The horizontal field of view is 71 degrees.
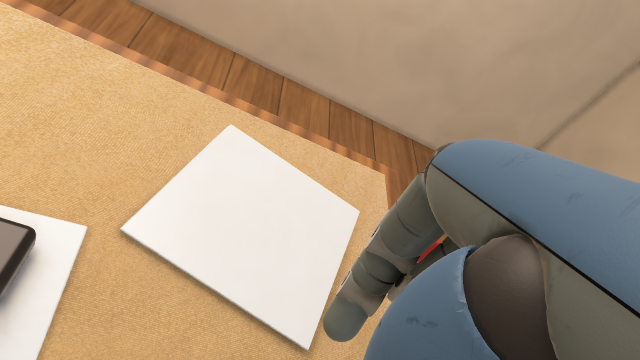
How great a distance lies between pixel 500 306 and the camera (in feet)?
0.341

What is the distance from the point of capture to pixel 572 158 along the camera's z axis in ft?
7.871

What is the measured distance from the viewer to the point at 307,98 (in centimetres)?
235.5

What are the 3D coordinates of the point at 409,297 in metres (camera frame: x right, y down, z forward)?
(0.025, 0.033, 0.124)

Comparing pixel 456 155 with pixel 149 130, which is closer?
pixel 456 155

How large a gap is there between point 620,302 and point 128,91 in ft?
2.260

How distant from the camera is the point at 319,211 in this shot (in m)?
0.697

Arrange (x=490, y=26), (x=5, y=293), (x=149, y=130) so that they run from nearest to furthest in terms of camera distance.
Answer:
(x=5, y=293) → (x=149, y=130) → (x=490, y=26)

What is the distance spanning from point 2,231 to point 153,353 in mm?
183

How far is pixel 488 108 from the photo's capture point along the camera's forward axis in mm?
2478

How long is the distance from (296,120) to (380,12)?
2.128 ft

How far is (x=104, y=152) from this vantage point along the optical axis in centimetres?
57.1

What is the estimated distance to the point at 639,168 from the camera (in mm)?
2039

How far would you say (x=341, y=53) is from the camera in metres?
2.278

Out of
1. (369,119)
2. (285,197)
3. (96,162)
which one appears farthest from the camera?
(369,119)

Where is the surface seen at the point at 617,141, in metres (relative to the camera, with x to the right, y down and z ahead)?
(1.460, -0.189, 2.194)

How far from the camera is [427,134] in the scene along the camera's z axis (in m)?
2.616

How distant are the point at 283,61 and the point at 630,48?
5.667ft

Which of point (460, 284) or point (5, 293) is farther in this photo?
point (5, 293)

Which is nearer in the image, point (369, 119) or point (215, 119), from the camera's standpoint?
point (215, 119)

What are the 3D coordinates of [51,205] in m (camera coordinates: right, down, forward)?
(-0.295, 0.028, 0.492)

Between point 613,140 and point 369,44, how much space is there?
130.0 cm

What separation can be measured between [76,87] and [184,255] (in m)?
0.293
